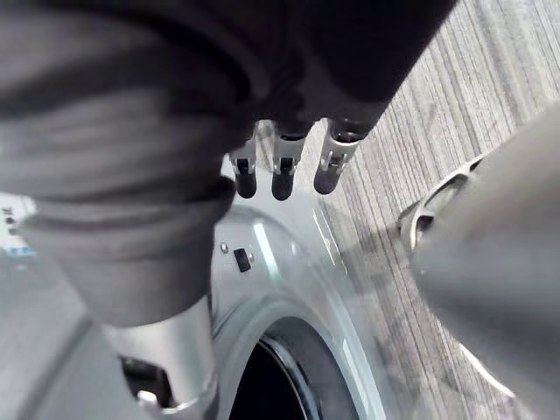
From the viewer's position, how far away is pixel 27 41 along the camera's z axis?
32 millimetres

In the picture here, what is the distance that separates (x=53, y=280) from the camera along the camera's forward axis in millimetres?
135

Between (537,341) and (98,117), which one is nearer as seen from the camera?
(98,117)

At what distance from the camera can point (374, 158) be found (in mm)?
518

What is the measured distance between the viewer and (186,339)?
0.214 feet

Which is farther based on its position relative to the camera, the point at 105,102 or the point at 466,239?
the point at 466,239

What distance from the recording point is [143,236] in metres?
0.05

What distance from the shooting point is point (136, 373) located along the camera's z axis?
0.07 m

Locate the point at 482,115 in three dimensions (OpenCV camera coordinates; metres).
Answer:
(0.364, -0.180, 0.455)

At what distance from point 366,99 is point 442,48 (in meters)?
0.55

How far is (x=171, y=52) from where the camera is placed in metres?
0.04

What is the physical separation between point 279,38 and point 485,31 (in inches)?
24.21

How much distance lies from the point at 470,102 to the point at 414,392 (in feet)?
1.81

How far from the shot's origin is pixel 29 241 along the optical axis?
0.153 feet

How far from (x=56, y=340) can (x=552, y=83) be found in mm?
677

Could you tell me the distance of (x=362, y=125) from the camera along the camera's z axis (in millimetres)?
108

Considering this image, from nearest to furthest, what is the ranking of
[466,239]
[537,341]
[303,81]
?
[303,81] → [537,341] → [466,239]

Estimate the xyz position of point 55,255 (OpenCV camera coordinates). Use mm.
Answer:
(-40, 6, 48)

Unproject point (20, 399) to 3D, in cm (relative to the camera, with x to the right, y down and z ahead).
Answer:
(-10.7, 7.6, 10.9)

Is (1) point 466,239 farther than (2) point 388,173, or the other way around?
(2) point 388,173

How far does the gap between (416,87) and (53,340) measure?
594 mm

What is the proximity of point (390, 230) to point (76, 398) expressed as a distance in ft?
1.72

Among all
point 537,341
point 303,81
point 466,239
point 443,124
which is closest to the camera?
point 303,81
